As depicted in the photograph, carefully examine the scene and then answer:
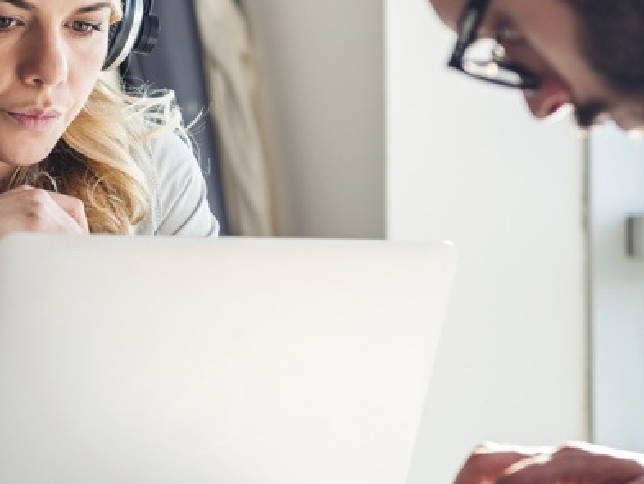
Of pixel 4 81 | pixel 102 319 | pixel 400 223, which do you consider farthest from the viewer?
pixel 400 223

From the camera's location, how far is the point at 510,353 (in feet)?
10.2

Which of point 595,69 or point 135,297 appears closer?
point 595,69

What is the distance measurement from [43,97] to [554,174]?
158cm

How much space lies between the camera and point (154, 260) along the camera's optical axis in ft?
3.53

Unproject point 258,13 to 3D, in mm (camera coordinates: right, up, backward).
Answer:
(-130, 467, -3417)

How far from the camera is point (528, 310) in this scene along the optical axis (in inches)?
123

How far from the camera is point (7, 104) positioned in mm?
1730

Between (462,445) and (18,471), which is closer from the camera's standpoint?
(18,471)

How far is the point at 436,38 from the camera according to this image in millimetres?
3142

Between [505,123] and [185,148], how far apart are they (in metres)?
1.23

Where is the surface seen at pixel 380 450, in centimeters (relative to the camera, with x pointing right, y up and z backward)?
(4, -15, -120)

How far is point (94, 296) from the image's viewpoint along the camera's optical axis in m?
1.06

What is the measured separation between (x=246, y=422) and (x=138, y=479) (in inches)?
3.2

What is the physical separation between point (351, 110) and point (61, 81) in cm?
155

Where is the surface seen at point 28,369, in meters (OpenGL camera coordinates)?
(-0.19, -0.08, -1.05)

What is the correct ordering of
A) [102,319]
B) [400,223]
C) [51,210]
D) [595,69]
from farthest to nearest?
1. [400,223]
2. [51,210]
3. [102,319]
4. [595,69]

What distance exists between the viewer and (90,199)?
1.85 metres

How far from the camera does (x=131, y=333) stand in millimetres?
1075

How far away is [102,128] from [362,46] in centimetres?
135

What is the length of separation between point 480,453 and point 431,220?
1921mm

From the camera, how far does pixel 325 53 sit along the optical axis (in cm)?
328

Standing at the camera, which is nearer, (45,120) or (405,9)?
(45,120)
